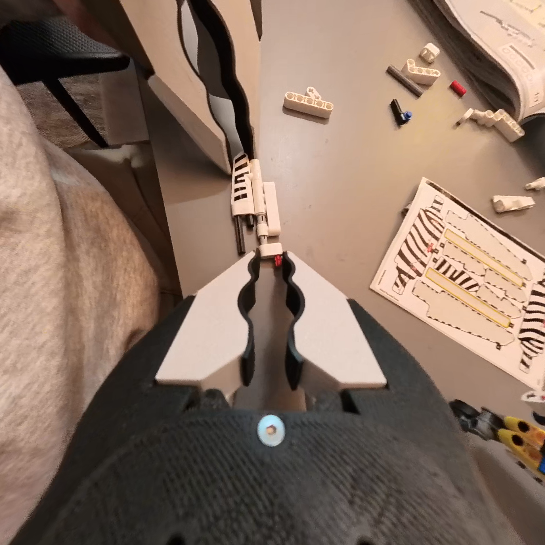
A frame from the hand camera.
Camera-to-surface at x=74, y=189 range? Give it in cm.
16.2 cm

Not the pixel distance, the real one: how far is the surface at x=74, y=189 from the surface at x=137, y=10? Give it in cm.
11.6 cm

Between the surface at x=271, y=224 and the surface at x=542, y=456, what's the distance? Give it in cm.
18.2 cm

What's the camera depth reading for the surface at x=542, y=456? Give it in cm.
10.8 cm

